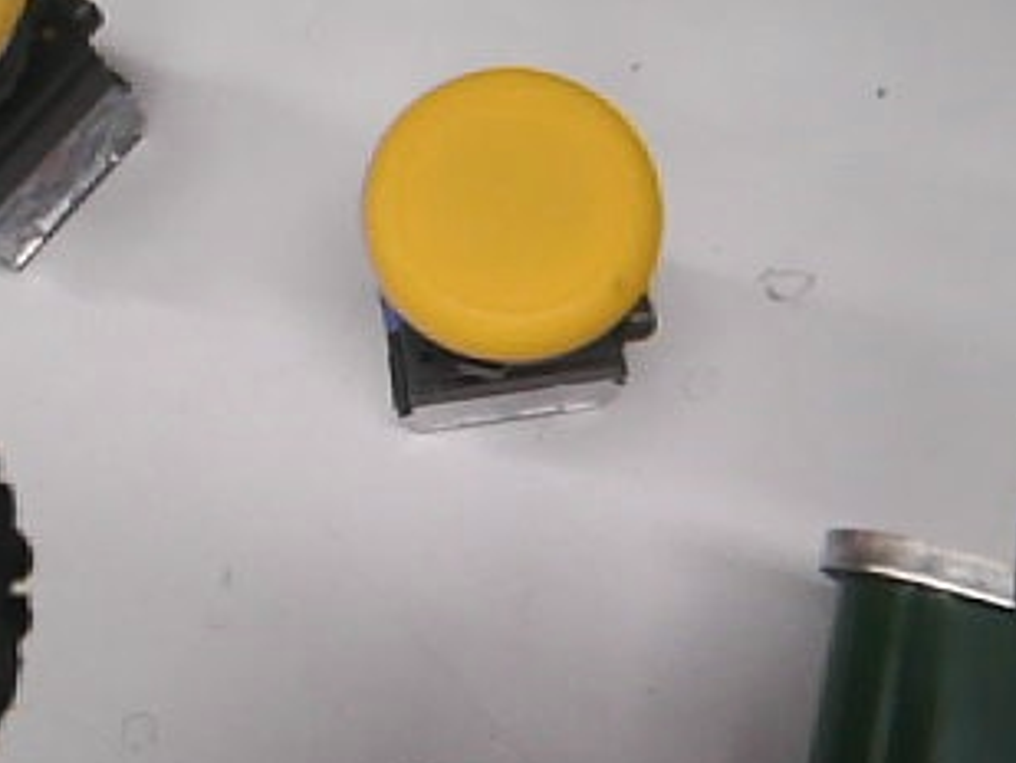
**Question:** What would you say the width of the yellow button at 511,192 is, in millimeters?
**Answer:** 37 millimeters

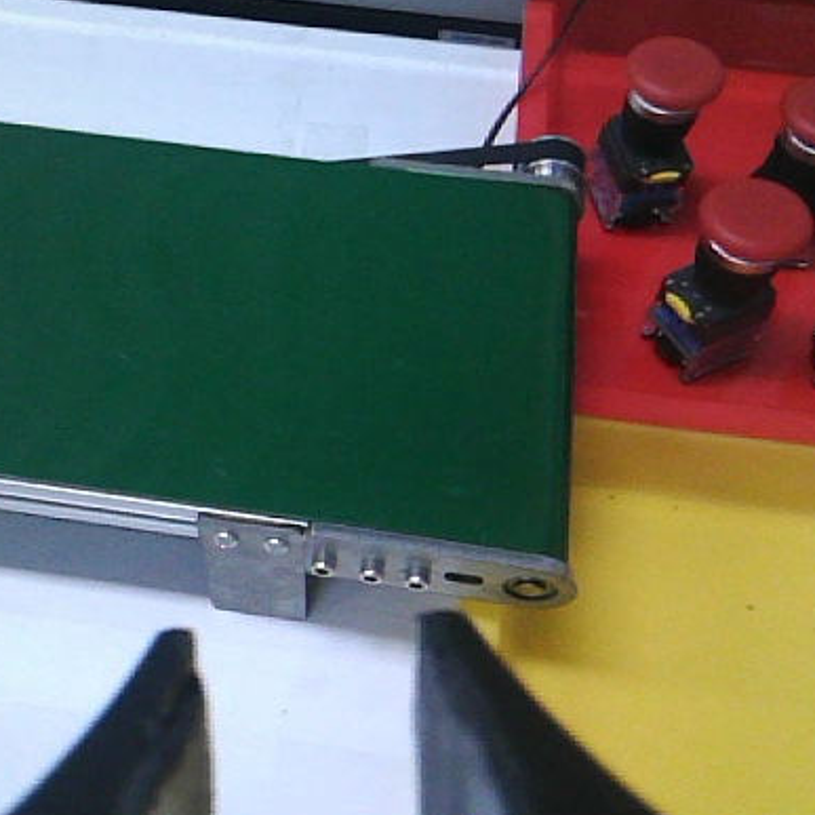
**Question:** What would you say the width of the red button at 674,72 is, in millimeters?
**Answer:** 36 millimeters

